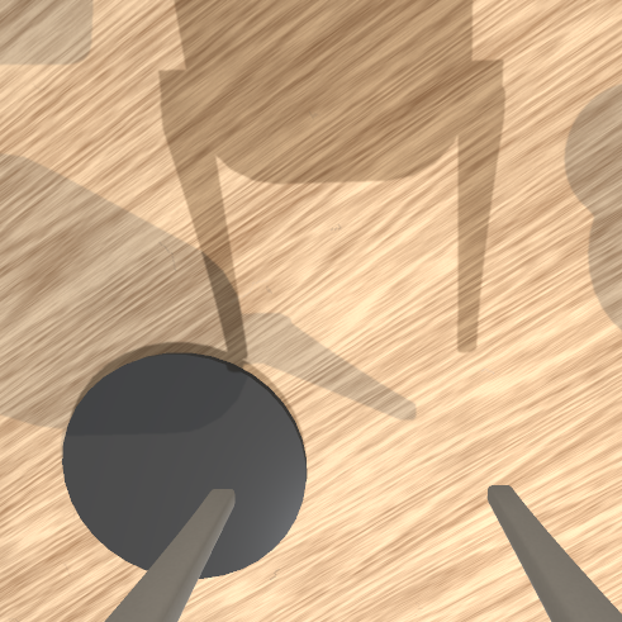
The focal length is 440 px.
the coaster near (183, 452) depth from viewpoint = 6.3 inches
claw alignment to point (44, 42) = 3.9 inches left; 5.2 inches up
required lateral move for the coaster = left
